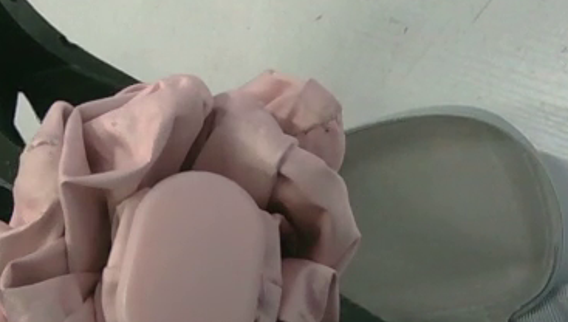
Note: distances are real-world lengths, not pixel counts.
The estimated distance from point x=53, y=14 to point x=93, y=245 is 53.7 centimetres.
Between point x=299, y=280 and point x=37, y=47, the distance is 19.6 centimetres.
Depth-wise, point x=37, y=47 exceeds point x=93, y=245 by 16.6 centimetres.
Relative to the camera, point x=537, y=96 sits at a depth of 27.7 centimetres.
Of point x=299, y=280 and point x=53, y=14, the one nearer the lens is point x=299, y=280.
Looking at point x=31, y=246 and point x=452, y=93, the camera sits closer to point x=31, y=246.
